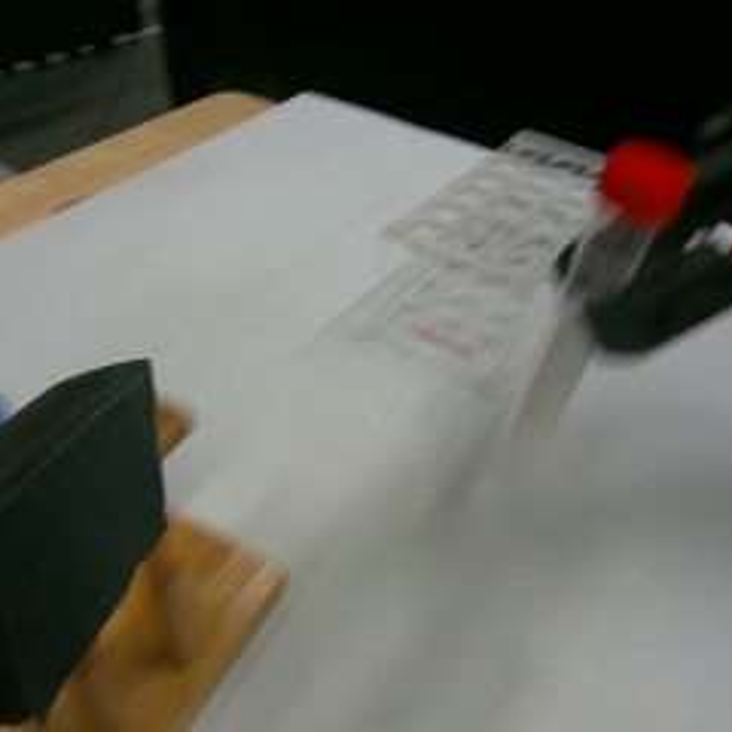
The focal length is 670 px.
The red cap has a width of 21 mm.
